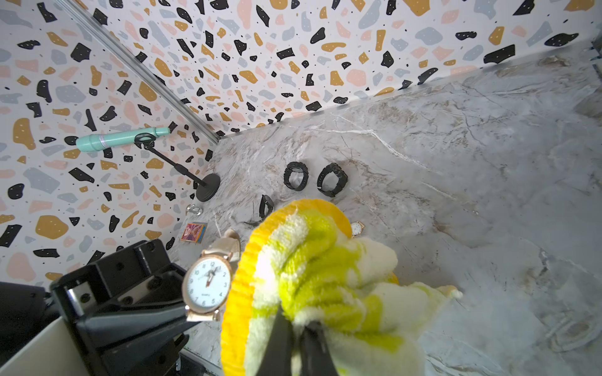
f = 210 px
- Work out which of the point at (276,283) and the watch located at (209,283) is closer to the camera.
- The point at (276,283).
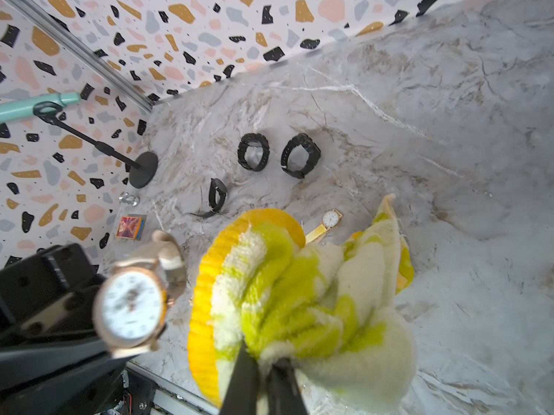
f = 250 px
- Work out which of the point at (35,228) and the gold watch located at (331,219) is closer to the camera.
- The gold watch located at (331,219).
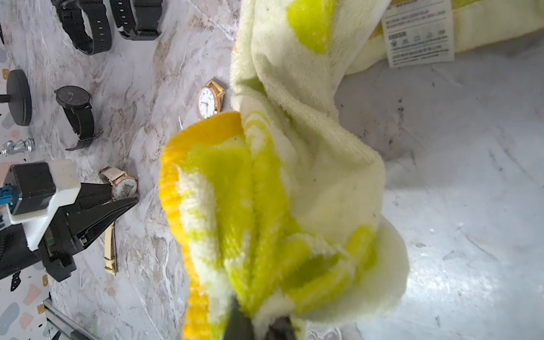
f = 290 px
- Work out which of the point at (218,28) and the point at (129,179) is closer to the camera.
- The point at (218,28).
